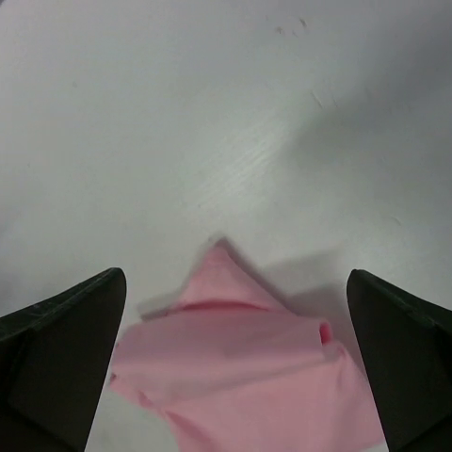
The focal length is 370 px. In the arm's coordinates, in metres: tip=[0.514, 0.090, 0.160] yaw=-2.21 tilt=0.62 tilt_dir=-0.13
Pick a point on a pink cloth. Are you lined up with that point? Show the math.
Pink cloth: at (243, 376)
Where the gripper would land, going straight down: (296, 187)
Gap right in the image ~ -0.019 m
Gap up in the image ~ -0.127 m
Image right, in the arm's axes = (cos(yaw), sin(yaw)) = (cos(-2.21), sin(-2.21)) = (-0.597, -0.803)
Image up, in the arm's axes = (-sin(yaw), cos(yaw)) = (0.803, -0.597)
Move = gap right * image right + gap up * image up = -0.019 * (-0.597, -0.803) + (-0.127) * (0.803, -0.597) = (-0.091, 0.091) m
New position = tip + move = (0.514, 0.090) + (-0.091, 0.091) = (0.423, 0.181) m
Distance to move = sqrt((-0.091)**2 + 0.091**2) = 0.129 m
Lined up (within 0.02 m)? 0.129 >= 0.02, so no
